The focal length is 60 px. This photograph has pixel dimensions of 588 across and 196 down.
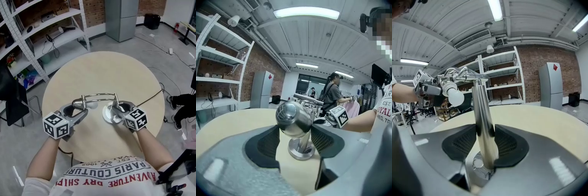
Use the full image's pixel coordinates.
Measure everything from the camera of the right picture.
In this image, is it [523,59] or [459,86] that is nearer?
[523,59]

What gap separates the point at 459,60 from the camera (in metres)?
1.94

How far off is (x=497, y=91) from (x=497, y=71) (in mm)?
771

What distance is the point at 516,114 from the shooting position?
44.4 centimetres

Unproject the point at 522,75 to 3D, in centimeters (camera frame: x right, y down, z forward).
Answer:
(71.3, -48.0, 112.7)

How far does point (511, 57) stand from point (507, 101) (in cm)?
123.5

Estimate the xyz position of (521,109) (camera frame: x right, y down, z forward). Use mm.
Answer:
(294, 113, 508)

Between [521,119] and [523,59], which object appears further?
[523,59]

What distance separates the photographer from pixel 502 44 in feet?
4.83

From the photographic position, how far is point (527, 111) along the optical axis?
1.478 feet

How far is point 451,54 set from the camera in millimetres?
1730

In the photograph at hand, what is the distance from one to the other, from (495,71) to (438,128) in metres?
1.40

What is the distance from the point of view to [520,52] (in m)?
1.51

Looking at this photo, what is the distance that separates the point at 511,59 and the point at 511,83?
0.81 metres

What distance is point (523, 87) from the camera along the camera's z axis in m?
1.16

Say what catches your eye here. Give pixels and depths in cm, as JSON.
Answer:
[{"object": "upright stem", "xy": [481, 111], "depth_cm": 8.0}]

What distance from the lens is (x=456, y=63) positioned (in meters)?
2.04

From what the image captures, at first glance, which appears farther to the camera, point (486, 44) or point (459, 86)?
point (459, 86)
